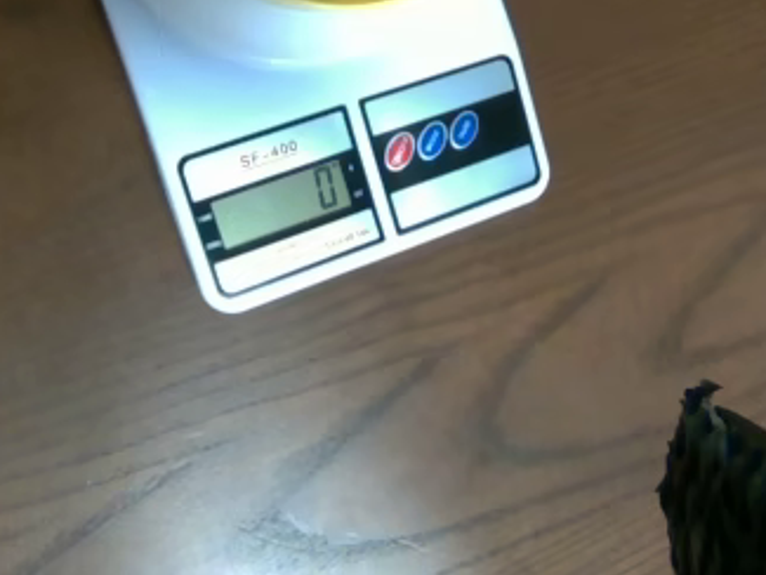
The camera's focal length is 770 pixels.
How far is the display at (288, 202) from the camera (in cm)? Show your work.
Real size ≈ 5.1 cm
Edges: (219, 226), (346, 182)
Size in the image = √((346 - 219)² + (226 - 182)²) = 134 px
Depth = focal length · real size / size in the image = 770 · 5.1 / 134 = 29.3 cm
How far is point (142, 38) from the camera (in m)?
0.277
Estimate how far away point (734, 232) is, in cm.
35.7
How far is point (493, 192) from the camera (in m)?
0.313
